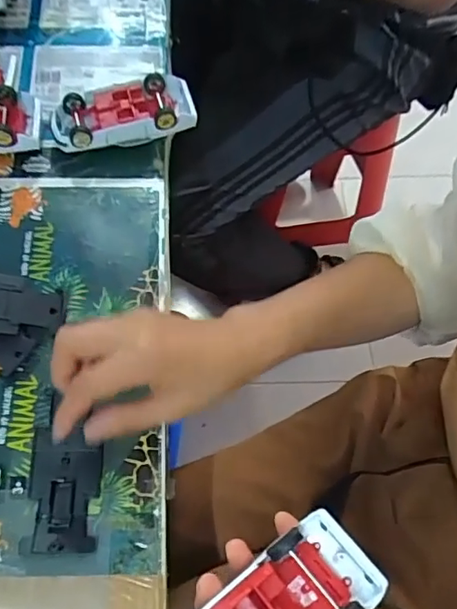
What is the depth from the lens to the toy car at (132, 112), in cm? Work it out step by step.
Opposite edges: (51, 132), (191, 97)
Real size across the line of sight ≈ 13.4 cm
Size in the image = √((191 - 51)² + (132 - 97)²) = 144 px
Focal length ≈ 530 px
Depth = focal length · real size / size in the image = 530 · 13.4 / 144 = 49.3 cm
